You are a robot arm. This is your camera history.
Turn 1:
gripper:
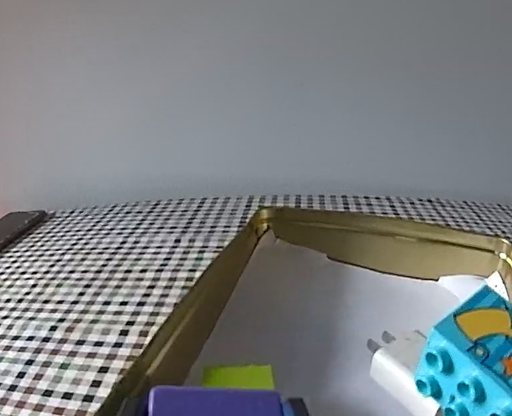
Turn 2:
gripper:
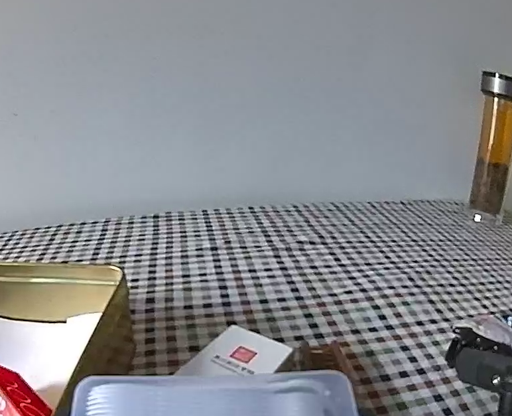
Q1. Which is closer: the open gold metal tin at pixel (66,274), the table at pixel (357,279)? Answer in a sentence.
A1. In the depth comparison of the open gold metal tin at pixel (66,274) and the table at pixel (357,279), the closer one is the open gold metal tin.

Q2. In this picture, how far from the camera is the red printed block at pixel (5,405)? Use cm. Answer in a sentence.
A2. In this image, the depth of the red printed block at pixel (5,405) is roughly 12.8 cm.

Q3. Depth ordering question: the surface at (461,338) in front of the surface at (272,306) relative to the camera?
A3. Yes.

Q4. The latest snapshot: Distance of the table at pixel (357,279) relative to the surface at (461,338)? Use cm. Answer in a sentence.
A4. From the surface at (461,338) to the table at pixel (357,279) it is 14.3 cm.

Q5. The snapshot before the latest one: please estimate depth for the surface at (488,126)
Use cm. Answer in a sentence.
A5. Relative to the camera, the surface at (488,126) sits at a depth of 46.5 cm.

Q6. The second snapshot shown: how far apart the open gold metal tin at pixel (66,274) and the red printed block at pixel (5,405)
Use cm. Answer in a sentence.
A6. A straight line from the open gold metal tin at pixel (66,274) to the red printed block at pixel (5,405) would be 10.5 cm long.

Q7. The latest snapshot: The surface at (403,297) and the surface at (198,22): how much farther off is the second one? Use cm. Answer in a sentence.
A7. The offset in depth of the surface at (198,22) relative to the surface at (403,297) is 11.0 cm.

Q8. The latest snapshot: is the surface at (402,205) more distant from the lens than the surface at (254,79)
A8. Yes.

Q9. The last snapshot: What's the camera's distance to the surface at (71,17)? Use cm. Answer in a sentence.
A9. In camera coordinates, the surface at (71,17) has a depth of 37.6 cm.

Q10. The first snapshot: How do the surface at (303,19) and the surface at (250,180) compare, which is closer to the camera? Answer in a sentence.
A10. Of the surface at (303,19) and the surface at (250,180), the lower depth value goes to the surface at (303,19).

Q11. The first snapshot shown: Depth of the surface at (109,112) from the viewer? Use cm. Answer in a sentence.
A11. Looking through the camera, the surface at (109,112) is about 48.0 cm away.

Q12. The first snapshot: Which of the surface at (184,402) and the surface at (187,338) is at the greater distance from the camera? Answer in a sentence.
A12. Of the surface at (184,402) and the surface at (187,338), the one farther from the camera is the surface at (187,338).

